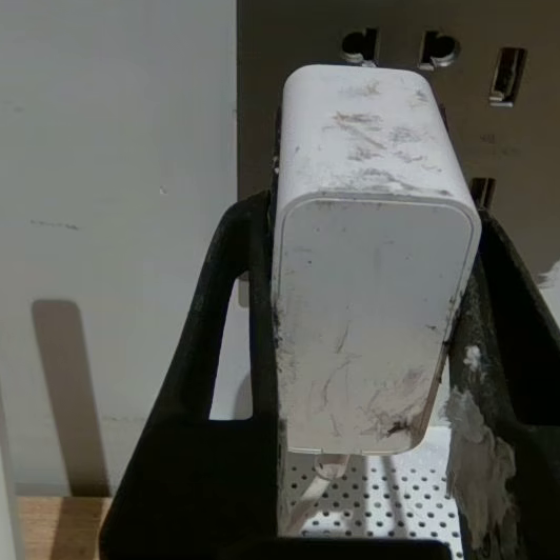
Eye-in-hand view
### To grasp the adapter, what opening width is needed in cm? Answer in JSON.
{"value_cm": 2.9}

### What's the biggest dimension of the adapter in cm? Answer in JSON.
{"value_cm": 7.1}

### Give the depth of the wall socket relative to the camera. Use cm. Answer in JSON.
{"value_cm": 15.3}

